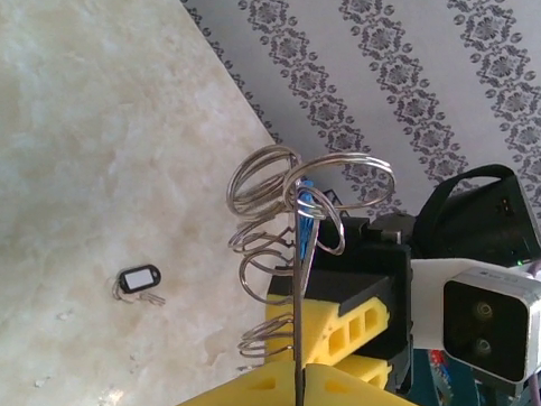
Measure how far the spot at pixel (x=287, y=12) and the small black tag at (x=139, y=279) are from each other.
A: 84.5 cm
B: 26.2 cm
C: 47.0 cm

C

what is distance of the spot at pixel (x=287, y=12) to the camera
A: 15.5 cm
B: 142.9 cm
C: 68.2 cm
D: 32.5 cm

C

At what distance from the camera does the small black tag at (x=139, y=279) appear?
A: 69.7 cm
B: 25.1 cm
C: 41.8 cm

C

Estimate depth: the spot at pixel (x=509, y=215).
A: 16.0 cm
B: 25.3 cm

B

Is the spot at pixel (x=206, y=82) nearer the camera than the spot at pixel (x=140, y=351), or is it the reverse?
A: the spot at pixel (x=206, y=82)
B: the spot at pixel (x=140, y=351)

B

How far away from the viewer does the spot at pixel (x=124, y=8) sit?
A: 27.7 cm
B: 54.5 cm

B

